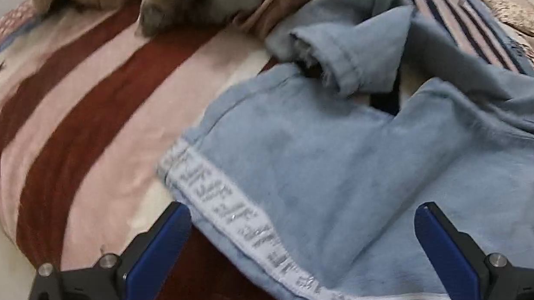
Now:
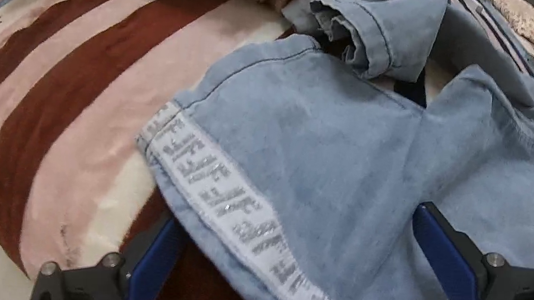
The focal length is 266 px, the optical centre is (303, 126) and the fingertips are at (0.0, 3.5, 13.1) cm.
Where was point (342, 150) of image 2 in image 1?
[321, 164]
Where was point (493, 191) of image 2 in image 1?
[464, 185]
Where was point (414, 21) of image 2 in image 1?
[379, 42]
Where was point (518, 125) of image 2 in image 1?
[487, 122]
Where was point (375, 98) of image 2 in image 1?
[350, 114]
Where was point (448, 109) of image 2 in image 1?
[410, 121]
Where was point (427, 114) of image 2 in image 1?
[392, 127]
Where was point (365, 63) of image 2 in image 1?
[337, 87]
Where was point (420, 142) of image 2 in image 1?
[386, 152]
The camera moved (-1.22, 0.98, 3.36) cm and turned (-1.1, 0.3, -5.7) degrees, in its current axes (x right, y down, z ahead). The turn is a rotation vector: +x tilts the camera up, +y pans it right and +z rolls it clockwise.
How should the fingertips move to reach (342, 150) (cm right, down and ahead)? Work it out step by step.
In image 1: (321, 164)
Lens distortion: small
Corrected for the turn = (321, 164) rotated by (1.1, -0.3, 5.7) degrees = (316, 160)
Shift in x = 316 - 342 = -26 px
Pixels from centre = 316 - 303 = 13 px
Depth = (focal length × move right - pixels from centre × move ahead) / shift = (266 × (-1.22) - 13 × 3.36) / (-26) = (-324.52 - 43.68) / (-26) = -368.2 / (-26) = 14.2 cm
Right of the camera = (x - centre x) × depth / focal length = (342 - 303) × 14.2 / 266 = 2.1 cm
Down from the camera = (y - centre y) × depth / focal length = (150 - 126) × 14.2 / 266 = 1.3 cm
Offset = (right, down, depth) - fingertips = (2.1, 1.3, 14.2) - (0.0, 3.5, 13.1) = (2.1, -2.2, 1.1) cm
Between the fingers? no
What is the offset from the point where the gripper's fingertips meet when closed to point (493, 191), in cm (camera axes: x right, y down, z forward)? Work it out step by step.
In image 1: (464, 185)
Lens distortion: too large to triangulate
Estimated depth ≈ 14.9 cm
Right of the camera ≈ 13.5 cm
Down from the camera ≈ 4.6 cm
Offset = (right, down, depth) - fingertips = (13.5, 4.6, 14.9) - (0.0, 3.5, 13.1) = (13.5, 1.1, 1.8) cm
Between the fingers? no
